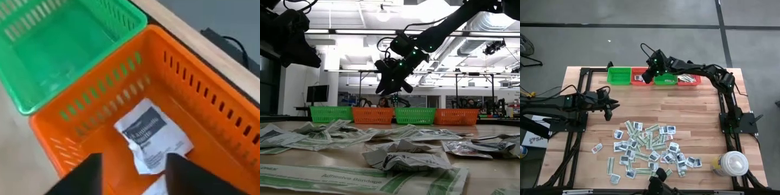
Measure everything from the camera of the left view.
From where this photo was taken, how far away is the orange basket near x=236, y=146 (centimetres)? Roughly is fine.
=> 19 centimetres
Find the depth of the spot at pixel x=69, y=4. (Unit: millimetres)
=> 312 millimetres
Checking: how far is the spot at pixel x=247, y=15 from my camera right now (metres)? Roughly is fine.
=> 1.30 metres
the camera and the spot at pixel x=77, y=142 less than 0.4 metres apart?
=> yes
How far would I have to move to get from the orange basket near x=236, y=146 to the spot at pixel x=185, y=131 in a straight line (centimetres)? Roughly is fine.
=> 4 centimetres
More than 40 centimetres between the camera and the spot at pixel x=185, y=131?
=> no
